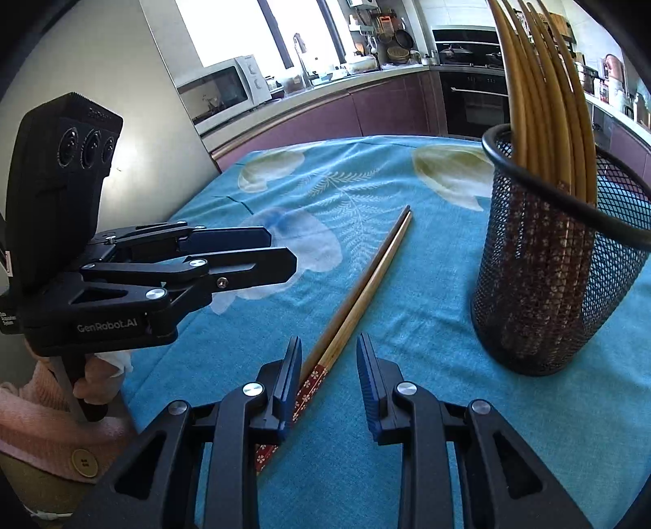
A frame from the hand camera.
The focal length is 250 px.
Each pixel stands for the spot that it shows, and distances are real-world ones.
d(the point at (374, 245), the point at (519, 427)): 16 centimetres
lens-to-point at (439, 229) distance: 18 centimetres
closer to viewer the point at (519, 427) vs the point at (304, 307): the point at (519, 427)
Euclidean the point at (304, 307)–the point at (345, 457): 10 centimetres
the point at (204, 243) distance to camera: 14 centimetres
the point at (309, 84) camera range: 121 centimetres
